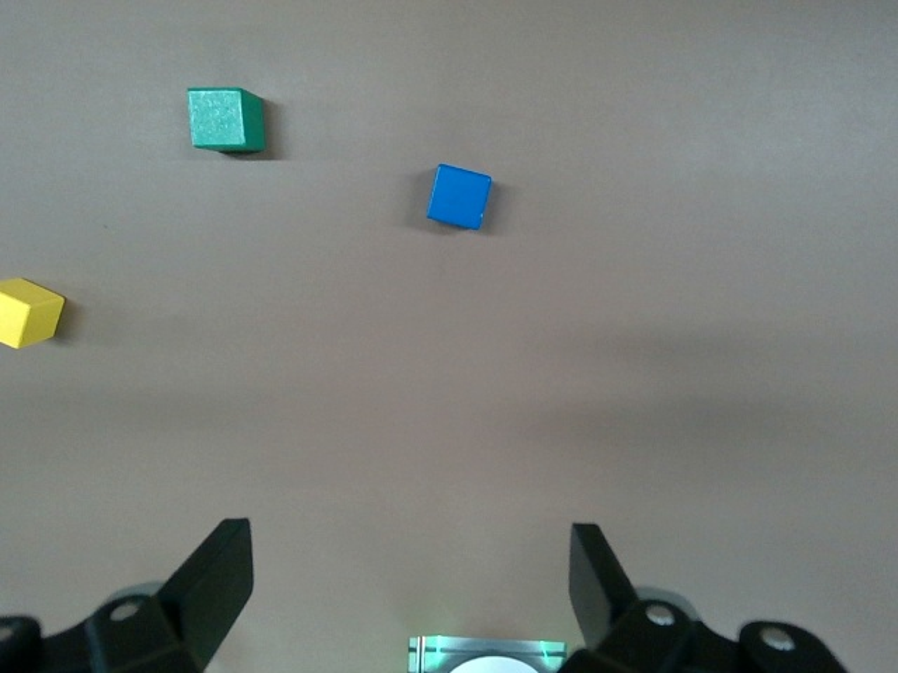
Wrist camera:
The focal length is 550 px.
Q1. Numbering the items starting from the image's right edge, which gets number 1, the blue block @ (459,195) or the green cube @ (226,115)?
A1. The blue block.

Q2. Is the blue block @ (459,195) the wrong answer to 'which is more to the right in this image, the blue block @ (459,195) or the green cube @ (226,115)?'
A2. No.

